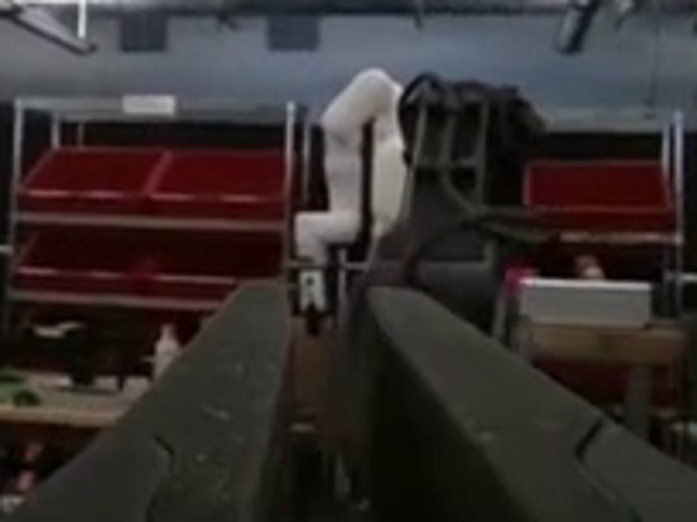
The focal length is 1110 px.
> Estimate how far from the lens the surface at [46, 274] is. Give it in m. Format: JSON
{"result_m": 3.56}
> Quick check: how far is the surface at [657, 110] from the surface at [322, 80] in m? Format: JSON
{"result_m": 1.42}
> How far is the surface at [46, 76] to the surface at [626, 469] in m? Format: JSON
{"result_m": 4.99}
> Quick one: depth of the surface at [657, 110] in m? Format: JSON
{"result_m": 4.77}
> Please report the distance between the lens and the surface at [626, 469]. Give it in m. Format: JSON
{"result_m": 0.07}
